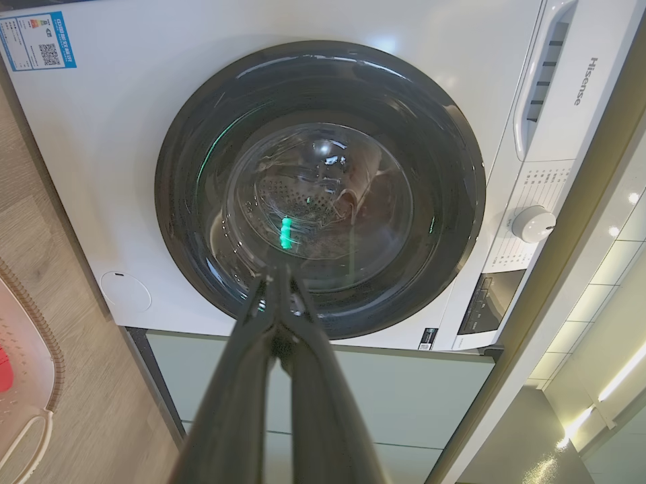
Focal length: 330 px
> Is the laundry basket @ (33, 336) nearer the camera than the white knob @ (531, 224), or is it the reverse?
laundry basket
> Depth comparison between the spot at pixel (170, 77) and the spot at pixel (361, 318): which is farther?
spot at pixel (361, 318)
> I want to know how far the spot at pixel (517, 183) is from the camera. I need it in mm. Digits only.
478
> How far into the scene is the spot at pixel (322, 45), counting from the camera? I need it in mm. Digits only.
366
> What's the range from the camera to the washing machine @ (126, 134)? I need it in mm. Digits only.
456
